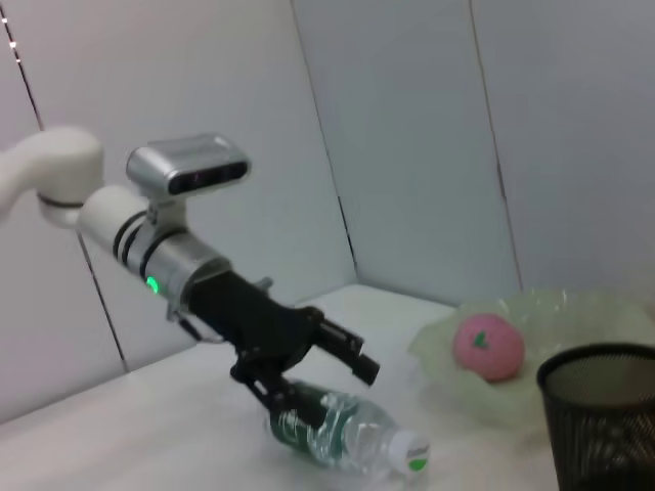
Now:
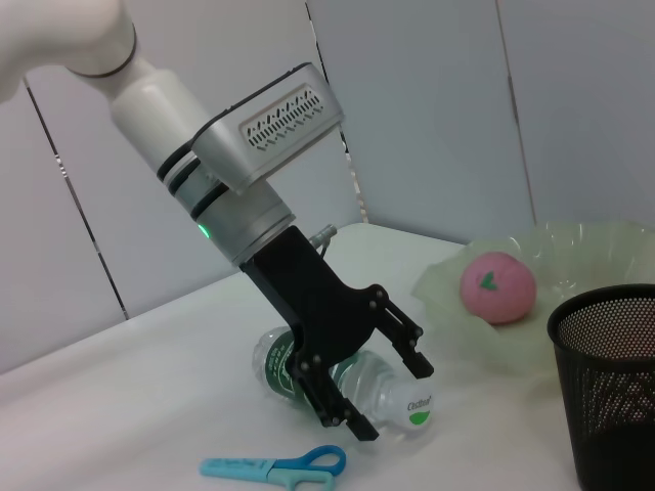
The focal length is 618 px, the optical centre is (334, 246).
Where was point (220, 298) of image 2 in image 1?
[219, 353]
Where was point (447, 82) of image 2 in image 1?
[441, 156]
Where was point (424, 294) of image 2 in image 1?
[420, 350]
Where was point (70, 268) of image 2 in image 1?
[75, 320]
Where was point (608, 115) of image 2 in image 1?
[587, 191]
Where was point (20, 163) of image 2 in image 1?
[37, 218]
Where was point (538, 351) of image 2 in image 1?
[527, 406]
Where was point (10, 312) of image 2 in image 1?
[15, 362]
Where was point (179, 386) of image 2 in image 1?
[181, 436]
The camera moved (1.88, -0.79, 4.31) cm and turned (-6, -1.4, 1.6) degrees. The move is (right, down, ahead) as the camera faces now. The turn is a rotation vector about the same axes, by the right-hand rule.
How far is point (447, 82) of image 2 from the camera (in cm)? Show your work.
Match in image 1: (441, 156)
Lens distortion: small
Without the rotation = (441, 156) rotated by (6, 1.4, -1.6) degrees = (456, 85)
Parallax in x = 456 − 447 = 9 px, too small to triangulate
Depth ≈ 69.6 cm
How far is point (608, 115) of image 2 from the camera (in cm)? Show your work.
Match in image 1: (587, 191)
Lens distortion: small
Without the rotation = (587, 191) rotated by (6, 1.4, -1.6) degrees = (606, 116)
Parallax in x = 606 − 608 = -2 px, too small to triangulate
Depth ≈ 53.2 cm
